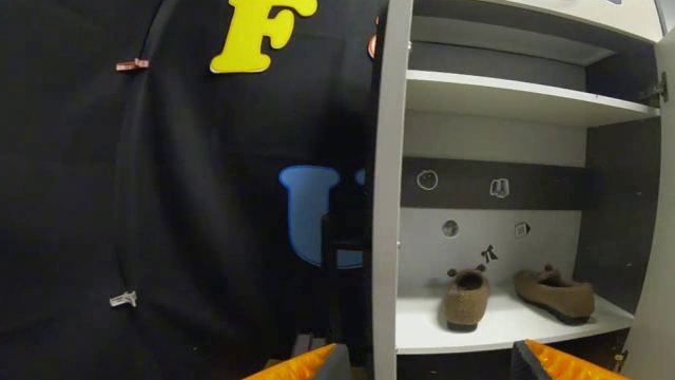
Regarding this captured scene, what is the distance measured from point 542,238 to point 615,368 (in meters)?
0.40

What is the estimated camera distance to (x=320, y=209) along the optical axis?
0.96 metres

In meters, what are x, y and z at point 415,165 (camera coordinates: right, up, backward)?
(0.169, 0.062, -0.724)

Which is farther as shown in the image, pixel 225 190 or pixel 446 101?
pixel 225 190

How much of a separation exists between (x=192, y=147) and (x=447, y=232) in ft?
2.42

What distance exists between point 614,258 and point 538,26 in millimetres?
563

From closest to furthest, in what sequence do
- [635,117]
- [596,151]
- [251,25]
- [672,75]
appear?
1. [672,75]
2. [635,117]
3. [596,151]
4. [251,25]

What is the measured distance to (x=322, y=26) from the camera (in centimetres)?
91.8

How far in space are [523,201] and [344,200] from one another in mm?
492

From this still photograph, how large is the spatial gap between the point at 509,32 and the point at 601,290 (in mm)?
674

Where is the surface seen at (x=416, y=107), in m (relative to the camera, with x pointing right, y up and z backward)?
(0.160, 0.201, -0.680)

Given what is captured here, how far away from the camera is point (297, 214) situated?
958mm

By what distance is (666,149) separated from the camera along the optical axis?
363 millimetres

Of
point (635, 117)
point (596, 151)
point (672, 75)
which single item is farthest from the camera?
point (596, 151)

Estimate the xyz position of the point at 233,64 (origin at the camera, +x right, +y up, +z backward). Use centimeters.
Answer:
(-32.7, 40.5, -90.4)

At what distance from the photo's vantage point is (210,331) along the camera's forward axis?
0.95 meters

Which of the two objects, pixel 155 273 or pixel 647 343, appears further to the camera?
pixel 155 273

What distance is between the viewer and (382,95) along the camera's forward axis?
0.617 ft

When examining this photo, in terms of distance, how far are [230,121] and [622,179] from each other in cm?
99.6

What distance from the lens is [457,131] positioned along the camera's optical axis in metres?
0.70

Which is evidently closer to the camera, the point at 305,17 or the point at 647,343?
the point at 647,343

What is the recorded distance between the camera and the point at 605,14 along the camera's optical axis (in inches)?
14.94

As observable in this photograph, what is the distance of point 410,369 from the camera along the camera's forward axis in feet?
2.04
